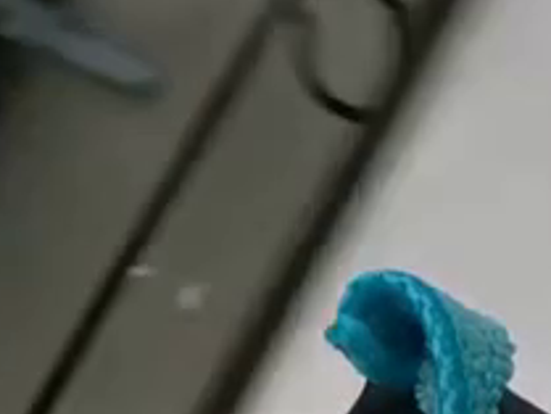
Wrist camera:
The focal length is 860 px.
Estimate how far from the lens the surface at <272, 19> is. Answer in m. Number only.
2.05
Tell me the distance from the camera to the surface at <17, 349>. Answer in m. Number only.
2.03
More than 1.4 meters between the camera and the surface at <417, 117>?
Nope.
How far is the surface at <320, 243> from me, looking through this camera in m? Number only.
0.56
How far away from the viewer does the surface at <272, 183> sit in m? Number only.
1.86
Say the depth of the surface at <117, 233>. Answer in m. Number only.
2.03
